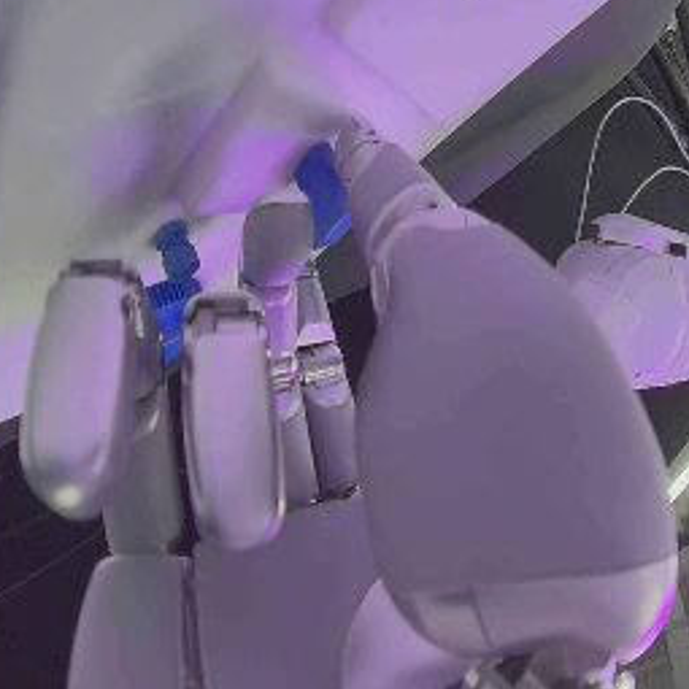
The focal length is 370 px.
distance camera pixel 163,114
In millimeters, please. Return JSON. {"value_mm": 79}
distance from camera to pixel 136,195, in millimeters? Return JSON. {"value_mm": 98}
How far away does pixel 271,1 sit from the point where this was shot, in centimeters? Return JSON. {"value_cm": 6.7}
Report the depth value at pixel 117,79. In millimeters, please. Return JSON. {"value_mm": 61}
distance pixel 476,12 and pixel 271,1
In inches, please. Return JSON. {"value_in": 2.9}
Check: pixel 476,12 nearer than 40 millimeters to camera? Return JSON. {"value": false}
